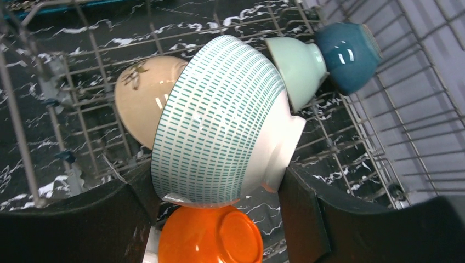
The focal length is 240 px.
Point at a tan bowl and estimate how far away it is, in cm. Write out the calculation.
Location: (146, 81)
Edge pixels: (128, 130), (158, 56)
Size in the image = √((158 − 128)² + (130 − 56)²) = 80 px
Actual size ≈ 8.4 cm
Distance from the camera = focal length × actual size / size in the image = 240 × 8.4 / 80 = 25.2 cm
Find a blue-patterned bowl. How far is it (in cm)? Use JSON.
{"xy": [230, 131], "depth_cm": 10.8}
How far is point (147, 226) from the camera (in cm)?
11.5
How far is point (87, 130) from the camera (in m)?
0.345
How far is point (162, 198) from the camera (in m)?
0.128
